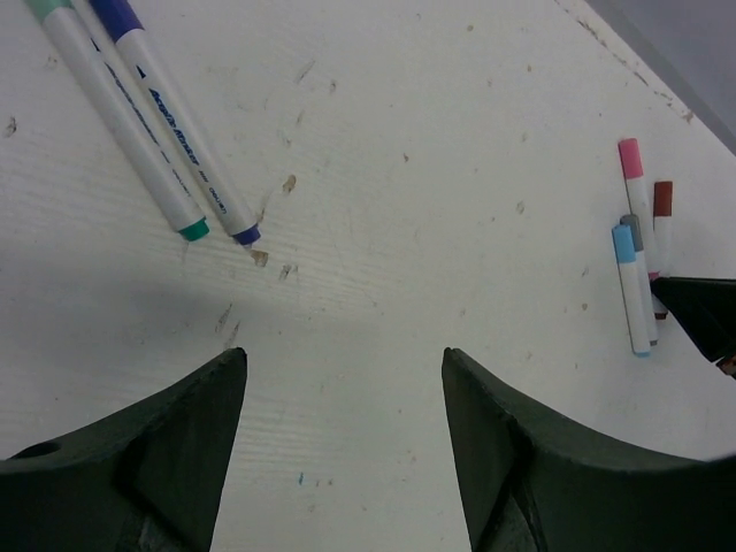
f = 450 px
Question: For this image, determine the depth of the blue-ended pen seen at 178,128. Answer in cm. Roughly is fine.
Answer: It's about 18 cm away.

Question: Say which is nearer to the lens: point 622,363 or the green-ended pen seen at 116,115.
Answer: It's the green-ended pen seen at 116,115.

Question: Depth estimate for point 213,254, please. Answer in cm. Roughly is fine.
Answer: Point 213,254 sits about 20 cm away.

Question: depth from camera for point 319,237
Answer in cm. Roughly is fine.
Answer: The camera is 23 cm from point 319,237.

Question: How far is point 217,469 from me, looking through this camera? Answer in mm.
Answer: Its depth is about 116 mm.

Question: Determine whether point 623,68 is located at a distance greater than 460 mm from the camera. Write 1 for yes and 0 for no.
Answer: 0

